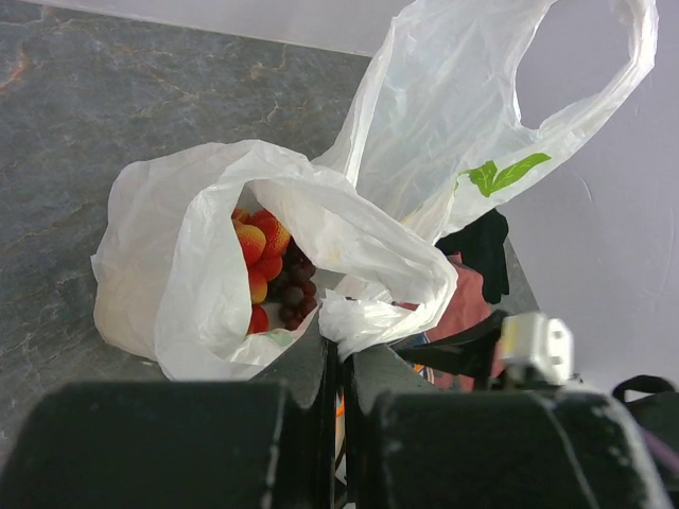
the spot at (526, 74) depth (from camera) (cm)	83.0
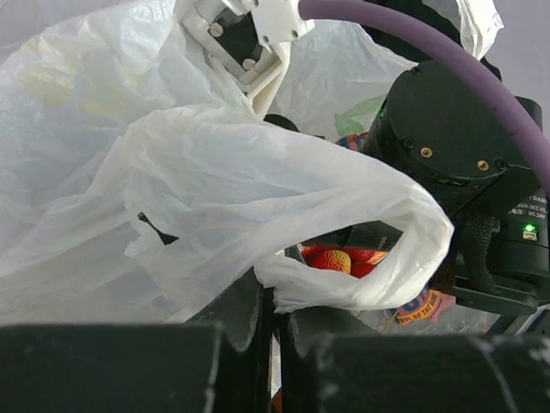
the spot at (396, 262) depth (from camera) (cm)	9.6
